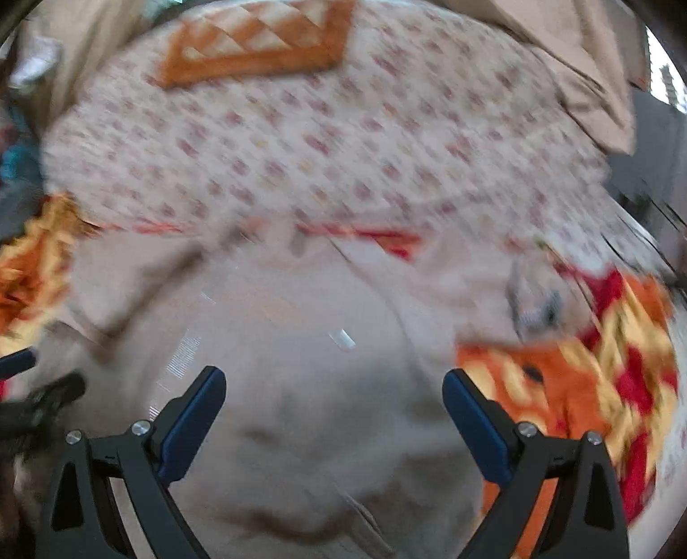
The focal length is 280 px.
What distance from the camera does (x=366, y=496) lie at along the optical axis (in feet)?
0.40

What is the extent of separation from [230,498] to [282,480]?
37 millimetres

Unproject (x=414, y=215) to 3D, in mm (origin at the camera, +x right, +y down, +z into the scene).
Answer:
(120, -108, 444)

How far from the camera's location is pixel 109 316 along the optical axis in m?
0.19

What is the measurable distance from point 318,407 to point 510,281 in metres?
0.27

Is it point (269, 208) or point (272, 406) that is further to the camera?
point (269, 208)

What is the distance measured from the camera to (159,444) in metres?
0.05

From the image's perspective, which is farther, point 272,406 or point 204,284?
point 204,284

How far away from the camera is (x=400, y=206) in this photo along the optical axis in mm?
440

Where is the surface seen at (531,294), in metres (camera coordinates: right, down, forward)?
(0.201, 0.014, 0.245)

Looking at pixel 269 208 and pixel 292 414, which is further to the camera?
pixel 269 208

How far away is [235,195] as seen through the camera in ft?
1.43

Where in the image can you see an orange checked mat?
(258, 44)

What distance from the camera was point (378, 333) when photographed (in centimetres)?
24.2

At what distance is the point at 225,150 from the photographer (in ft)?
1.40

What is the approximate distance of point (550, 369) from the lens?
210mm

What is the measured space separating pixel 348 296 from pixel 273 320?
8.2 cm

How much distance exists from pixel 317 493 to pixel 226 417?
85 millimetres
